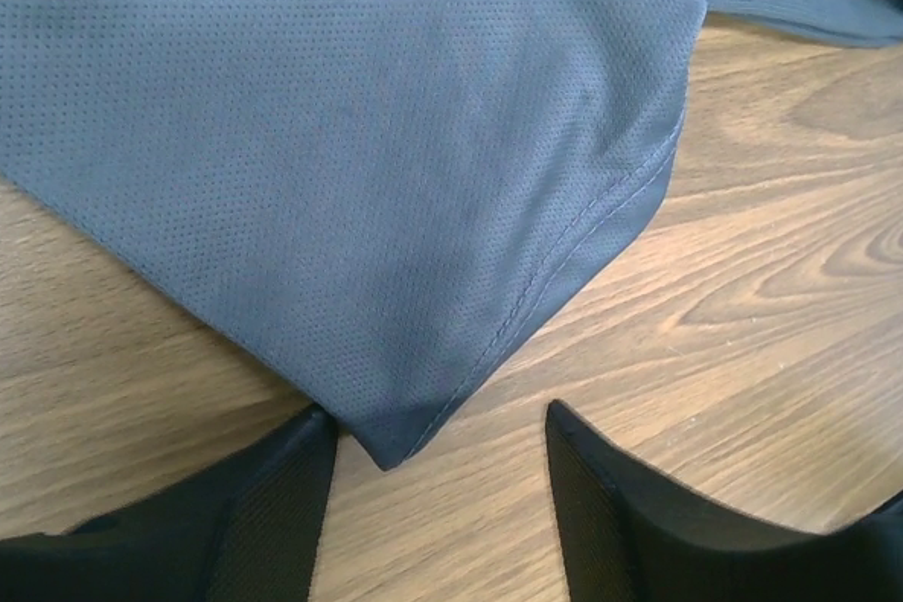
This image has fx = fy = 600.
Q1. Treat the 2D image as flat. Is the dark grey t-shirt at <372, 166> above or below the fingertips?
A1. Above.

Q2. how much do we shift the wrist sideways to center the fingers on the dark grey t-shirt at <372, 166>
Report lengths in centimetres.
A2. Left 1.5 centimetres.

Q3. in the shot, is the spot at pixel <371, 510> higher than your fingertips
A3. No.

